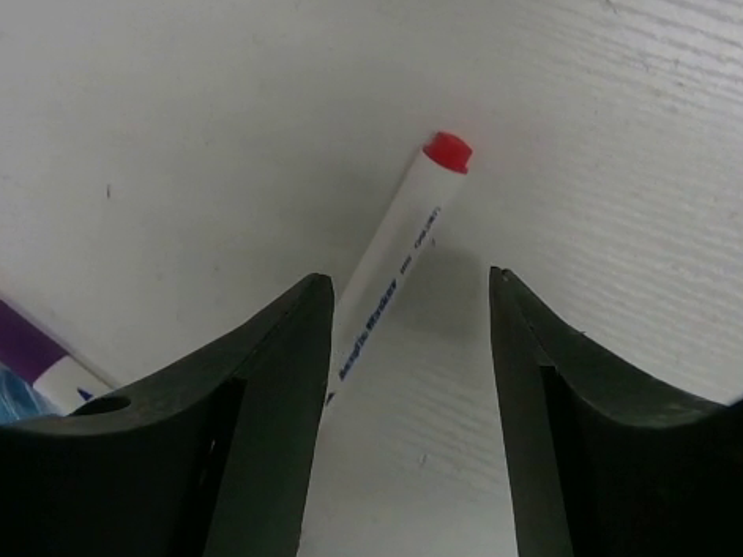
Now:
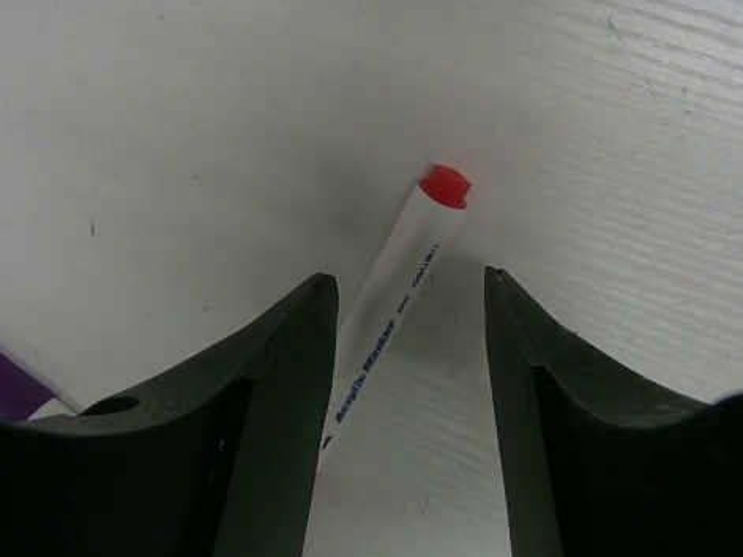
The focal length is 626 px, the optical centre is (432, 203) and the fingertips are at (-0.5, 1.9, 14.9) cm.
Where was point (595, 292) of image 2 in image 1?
[588, 257]
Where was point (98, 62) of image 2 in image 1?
[116, 33]
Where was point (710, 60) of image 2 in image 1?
[701, 35]
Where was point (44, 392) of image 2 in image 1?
[58, 350]
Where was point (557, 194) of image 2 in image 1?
[554, 162]
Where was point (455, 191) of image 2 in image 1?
[457, 157]
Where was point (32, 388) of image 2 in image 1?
[46, 346]
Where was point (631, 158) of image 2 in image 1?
[625, 128]
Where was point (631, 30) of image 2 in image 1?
[627, 5]
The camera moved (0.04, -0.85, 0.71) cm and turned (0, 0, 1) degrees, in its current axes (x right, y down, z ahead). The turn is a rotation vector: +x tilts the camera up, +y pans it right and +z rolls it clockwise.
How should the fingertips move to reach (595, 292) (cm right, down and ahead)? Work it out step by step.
In image 1: (588, 257)
Lens distortion: small
Corrected for the turn = (588, 257) rotated by (0, 0, -1) degrees = (589, 254)
Shift in y = 254 - 292 = -38 px
Pixels from centre = 254 - 203 = 51 px
Depth = (focal length * move down - pixels from centre * move ahead) / shift = (626 * (-0.85) - 51 * 0.71) / (-38) = (-532.1 - 36.21) / (-38) = -568.31 / (-38) = 15.0 cm
Right of the camera = (x - centre x) * depth / focal length = (595 - 432) * 15.0 / 626 = 3.9 cm
Down from the camera = (y - centre y) * depth / focal length = (292 - 203) * 15.0 / 626 = 2.1 cm
Offset = (right, down, depth) - fingertips = (3.9, 2.1, 15.0) - (-0.5, 1.9, 14.9) = (4.4, 0.2, 0.1) cm
Between the fingers? maybe
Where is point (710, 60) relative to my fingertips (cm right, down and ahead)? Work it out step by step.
In image 1: (701, 35)
Lens distortion: small
Corrected for the turn = (701, 35) rotated by (0, 0, -1) degrees = (698, 30)
Shift in y = 30 - 60 = -30 px
Pixels from centre = 30 - 203 = -173 px
Depth = (focal length * move down - pixels from centre * move ahead) / shift = (626 * (-0.85) - (-173) * 0.71) / (-30) = (-532.1 - (-122.83)) / (-30) = -409.27 / (-30) = 13.6 cm
Right of the camera = (x - centre x) * depth / focal length = (710 - 432) * 13.6 / 626 = 6.0 cm
Down from the camera = (y - centre y) * depth / focal length = (60 - 203) * 13.6 / 626 = -3.1 cm
Offset = (right, down, depth) - fingertips = (6.0, -3.1, 13.6) - (-0.5, 1.9, 14.9) = (6.5, -5.0, -1.3) cm
Between the fingers? no
